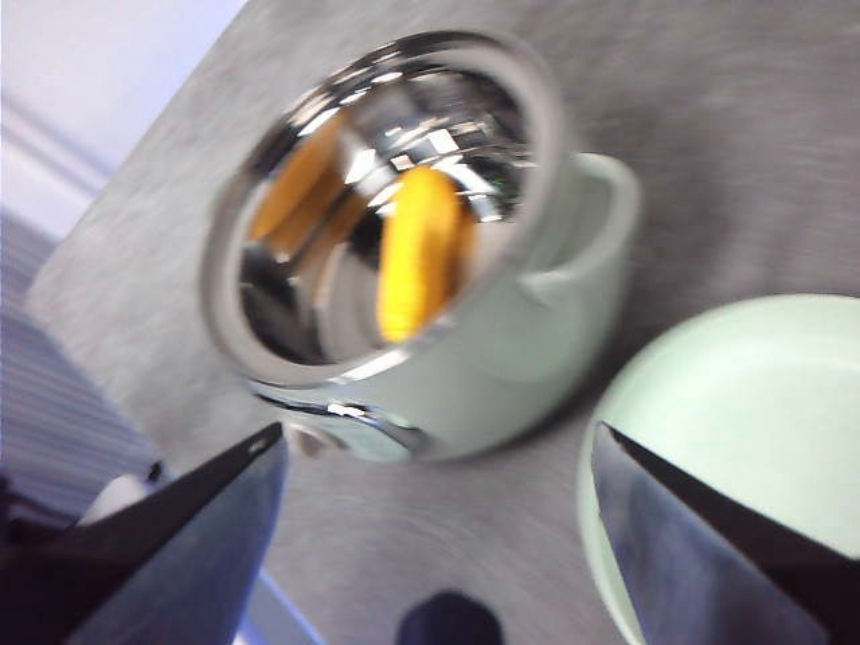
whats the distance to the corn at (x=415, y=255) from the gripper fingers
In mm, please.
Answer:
245 millimetres in a straight line.
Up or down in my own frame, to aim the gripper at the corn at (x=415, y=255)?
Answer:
Move the gripper down.
